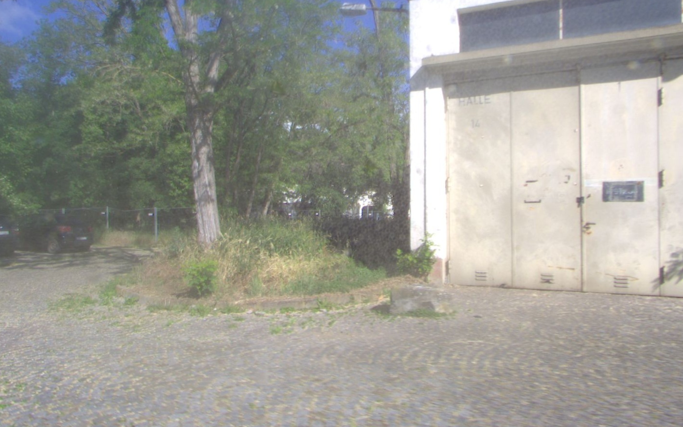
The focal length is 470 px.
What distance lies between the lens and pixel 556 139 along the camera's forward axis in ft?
26.1

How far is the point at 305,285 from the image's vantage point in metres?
8.14

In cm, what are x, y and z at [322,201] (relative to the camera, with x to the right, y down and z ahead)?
(-173, -103, 4173)

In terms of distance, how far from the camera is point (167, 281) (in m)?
9.27

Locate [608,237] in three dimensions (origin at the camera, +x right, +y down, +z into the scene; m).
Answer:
(4.27, 0.36, 7.67)

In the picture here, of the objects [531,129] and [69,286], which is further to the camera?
[69,286]

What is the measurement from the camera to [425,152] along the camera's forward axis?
8700 mm

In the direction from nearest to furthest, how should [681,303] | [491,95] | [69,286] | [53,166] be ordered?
[681,303]
[491,95]
[69,286]
[53,166]

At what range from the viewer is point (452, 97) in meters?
8.63

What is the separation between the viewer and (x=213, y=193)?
10.3 m

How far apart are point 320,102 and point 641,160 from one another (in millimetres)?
6184

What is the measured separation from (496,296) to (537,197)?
1.79 meters

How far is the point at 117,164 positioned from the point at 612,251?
45471 mm

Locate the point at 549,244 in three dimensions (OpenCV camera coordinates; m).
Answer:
(3.46, 0.49, 8.00)

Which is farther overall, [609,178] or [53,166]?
[53,166]

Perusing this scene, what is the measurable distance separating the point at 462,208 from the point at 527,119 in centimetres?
183

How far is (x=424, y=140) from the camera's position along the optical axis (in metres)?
8.69

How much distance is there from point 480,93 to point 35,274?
11769 millimetres

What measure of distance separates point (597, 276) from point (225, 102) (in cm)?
781

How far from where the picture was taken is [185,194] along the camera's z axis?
2818 cm

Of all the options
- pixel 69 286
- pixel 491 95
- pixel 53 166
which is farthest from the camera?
pixel 53 166

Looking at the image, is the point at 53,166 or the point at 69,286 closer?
the point at 69,286

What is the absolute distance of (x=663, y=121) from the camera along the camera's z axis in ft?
24.3
